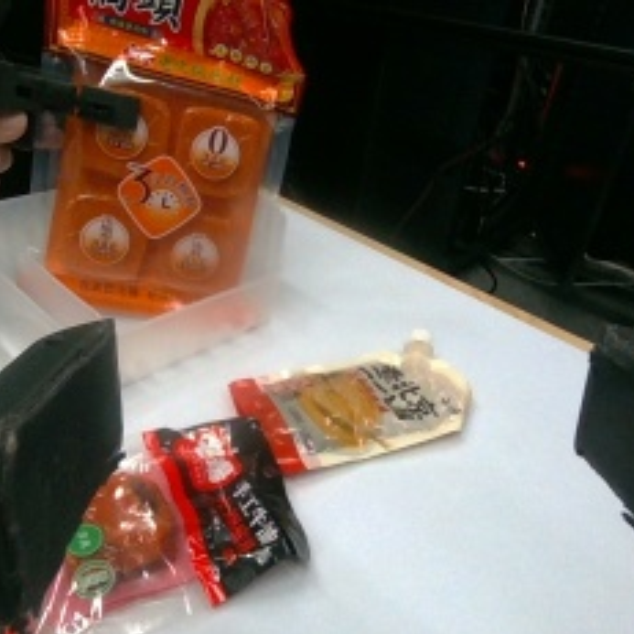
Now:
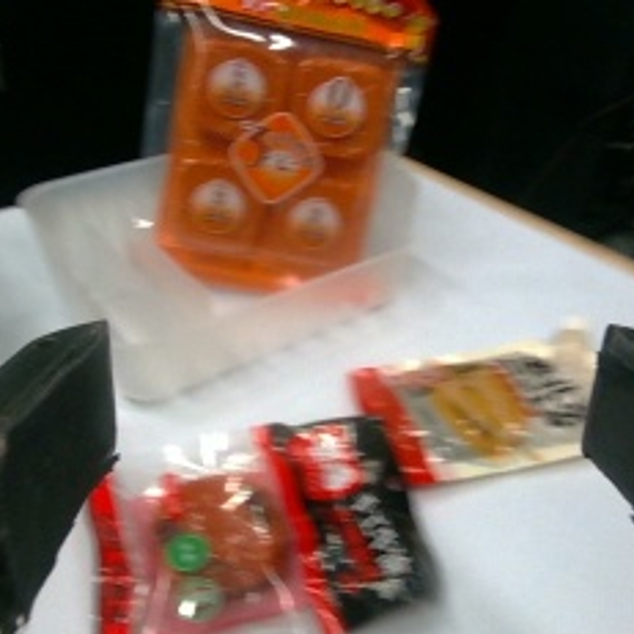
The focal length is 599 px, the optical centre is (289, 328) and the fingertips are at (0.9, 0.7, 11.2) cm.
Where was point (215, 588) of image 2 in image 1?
[109, 569]
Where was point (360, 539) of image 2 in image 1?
[241, 519]
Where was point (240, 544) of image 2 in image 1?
[132, 531]
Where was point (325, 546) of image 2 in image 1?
[210, 528]
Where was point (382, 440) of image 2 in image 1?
[260, 437]
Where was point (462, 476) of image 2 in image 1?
[327, 464]
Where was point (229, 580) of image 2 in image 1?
[123, 561]
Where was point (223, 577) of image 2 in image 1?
[117, 559]
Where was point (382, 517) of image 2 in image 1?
[254, 498]
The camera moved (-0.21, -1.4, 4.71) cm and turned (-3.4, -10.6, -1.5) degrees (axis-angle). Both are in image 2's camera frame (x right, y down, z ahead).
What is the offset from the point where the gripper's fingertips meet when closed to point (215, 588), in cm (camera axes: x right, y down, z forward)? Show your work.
Match in image 1: (109, 569)
Lens distortion: small
With the camera's turn undone = (109, 569) rotated by (3.4, 10.6, 1.5) degrees = (222, 517)
Disparity in y = 517 - 588 = -71 px
Pixels from centre = 517 - 328 = 189 px
Depth = (focal length * move down - pixels from centre * move ahead) / disparity = (599 * (-1.4) - 189 * 4.71) / (-71) = (-838.6 - 890.19) / (-71) = -1728.79 / (-71) = 24.3 cm
Right of the camera = (x - centre x) * depth / focal length = (215 - 289) * 24.3 / 599 = -3.0 cm
Down from the camera = (y - centre y) * depth / focal length = (588 - 328) * 24.3 / 599 = 10.5 cm
From the fingertips = (right, down, depth) - fingertips = (-3.0, 10.5, 24.3) - (0.9, 0.7, 11.2) = (-3.9, 9.8, 13.1) cm
Between the fingers? no
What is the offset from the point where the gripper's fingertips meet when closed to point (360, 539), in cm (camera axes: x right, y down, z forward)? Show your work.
Match in image 1: (241, 519)
Lens distortion: small
With the camera's turn undone = (241, 519) rotated by (3.4, 10.6, 1.5) degrees = (348, 481)
Disparity in y = 481 - 539 = -58 px
Pixels from centre = 481 - 328 = 153 px
Depth = (focal length * move down - pixels from centre * move ahead) / disparity = (599 * (-1.4) - 153 * 4.71) / (-58) = (-838.6 - 720.63) / (-58) = -1559.23 / (-58) = 26.9 cm
Right of the camera = (x - centre x) * depth / focal length = (360 - 289) * 26.9 / 599 = 3.2 cm
Down from the camera = (y - centre y) * depth / focal length = (539 - 328) * 26.9 / 599 = 9.5 cm
From the fingertips = (right, down, depth) - fingertips = (3.2, 9.5, 26.9) - (0.9, 0.7, 11.2) = (2.3, 8.8, 15.7) cm
Between the fingers? no
